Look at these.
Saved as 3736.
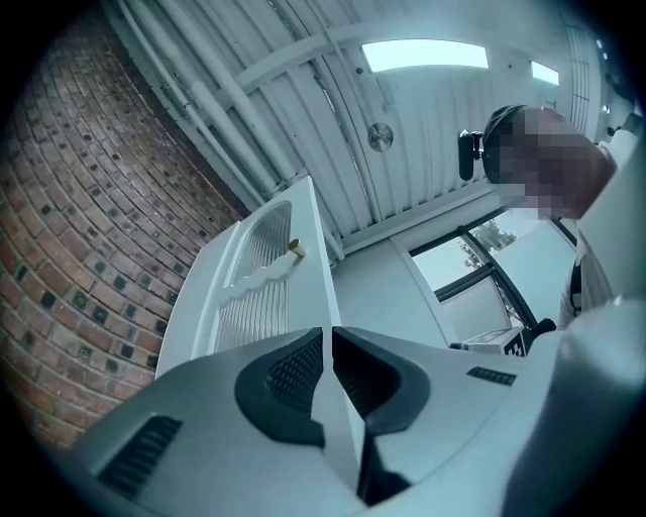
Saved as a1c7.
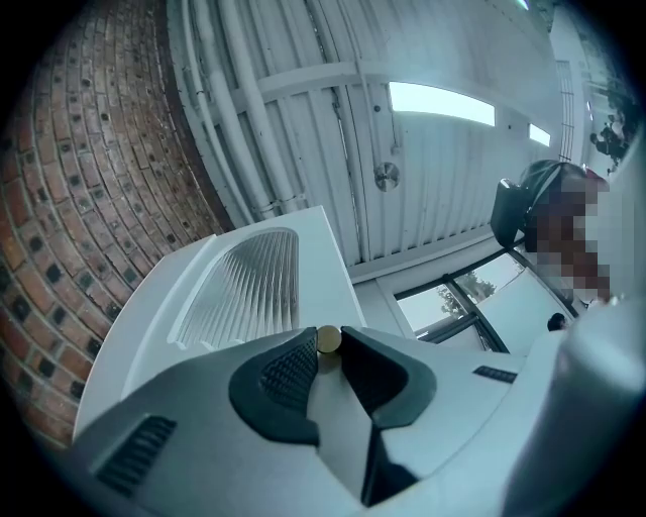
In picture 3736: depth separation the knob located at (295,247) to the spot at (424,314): 0.918 metres.
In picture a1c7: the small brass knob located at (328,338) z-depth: 0.098 metres.
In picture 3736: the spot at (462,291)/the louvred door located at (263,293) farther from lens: The spot at (462,291).
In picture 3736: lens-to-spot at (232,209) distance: 0.953 metres.
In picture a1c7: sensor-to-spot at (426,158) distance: 1.179 metres.
